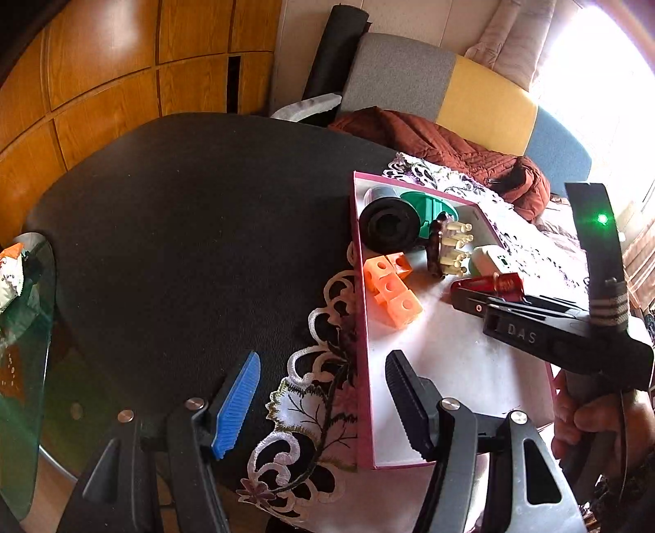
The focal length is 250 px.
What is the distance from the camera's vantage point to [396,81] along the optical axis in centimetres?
67.5

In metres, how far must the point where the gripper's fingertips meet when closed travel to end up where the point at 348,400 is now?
0.049

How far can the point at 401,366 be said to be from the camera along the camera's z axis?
9.9 cm

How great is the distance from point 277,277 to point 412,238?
127 mm

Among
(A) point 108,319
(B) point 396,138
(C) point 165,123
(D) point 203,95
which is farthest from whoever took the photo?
(D) point 203,95

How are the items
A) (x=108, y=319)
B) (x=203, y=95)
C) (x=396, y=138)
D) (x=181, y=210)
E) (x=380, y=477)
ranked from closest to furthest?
(x=380, y=477) → (x=108, y=319) → (x=181, y=210) → (x=396, y=138) → (x=203, y=95)

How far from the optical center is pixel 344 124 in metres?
0.701

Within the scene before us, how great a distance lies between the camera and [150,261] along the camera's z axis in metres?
0.197

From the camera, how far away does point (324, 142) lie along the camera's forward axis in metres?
0.398

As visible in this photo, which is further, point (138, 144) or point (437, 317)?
point (138, 144)

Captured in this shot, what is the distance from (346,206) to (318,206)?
1.33 inches

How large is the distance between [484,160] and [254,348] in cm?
81.5

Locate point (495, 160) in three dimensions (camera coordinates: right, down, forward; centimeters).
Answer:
(54.3, -39.1, 57.4)

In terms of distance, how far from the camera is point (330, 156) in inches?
14.28

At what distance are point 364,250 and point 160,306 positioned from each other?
0.187 m

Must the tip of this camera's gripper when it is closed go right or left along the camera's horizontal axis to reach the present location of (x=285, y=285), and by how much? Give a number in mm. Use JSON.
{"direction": "left", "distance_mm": 29}

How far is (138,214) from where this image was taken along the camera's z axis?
9.18 inches

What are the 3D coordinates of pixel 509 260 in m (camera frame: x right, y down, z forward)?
(0.193, -0.026, 0.207)

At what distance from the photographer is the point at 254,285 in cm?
19.8

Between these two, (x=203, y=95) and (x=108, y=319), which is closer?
(x=108, y=319)

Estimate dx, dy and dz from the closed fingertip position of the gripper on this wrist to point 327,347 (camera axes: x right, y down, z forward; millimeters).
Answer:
(4, 8, 43)

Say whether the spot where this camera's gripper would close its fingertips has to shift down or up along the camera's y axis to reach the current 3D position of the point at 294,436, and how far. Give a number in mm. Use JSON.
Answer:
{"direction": "down", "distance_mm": 56}

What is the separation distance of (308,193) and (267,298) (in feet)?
0.507

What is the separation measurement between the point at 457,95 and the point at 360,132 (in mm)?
436

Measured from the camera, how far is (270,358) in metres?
0.165

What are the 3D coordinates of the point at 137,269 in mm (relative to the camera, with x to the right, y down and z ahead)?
(-173, -16, 190)

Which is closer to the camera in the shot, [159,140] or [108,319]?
[108,319]
